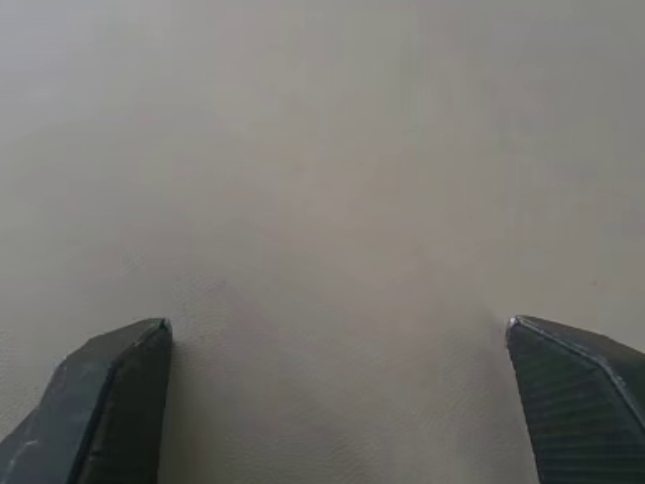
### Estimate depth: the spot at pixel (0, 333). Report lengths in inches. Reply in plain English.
Along the camera's viewing axis, the spot at pixel (0, 333) is 3.9 in out.

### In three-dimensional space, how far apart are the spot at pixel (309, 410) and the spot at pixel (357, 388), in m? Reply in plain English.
The 3D distance between the spot at pixel (309, 410) and the spot at pixel (357, 388) comes to 0.009 m.

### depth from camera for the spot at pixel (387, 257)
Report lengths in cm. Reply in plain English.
The range from the camera to the spot at pixel (387, 257) is 11.5 cm.

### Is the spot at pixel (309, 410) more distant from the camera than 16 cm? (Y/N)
N

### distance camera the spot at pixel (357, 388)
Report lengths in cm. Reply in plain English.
The spot at pixel (357, 388) lies at roughly 10.2 cm from the camera.

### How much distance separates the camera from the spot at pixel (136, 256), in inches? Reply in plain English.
The spot at pixel (136, 256) sits 4.3 in from the camera.

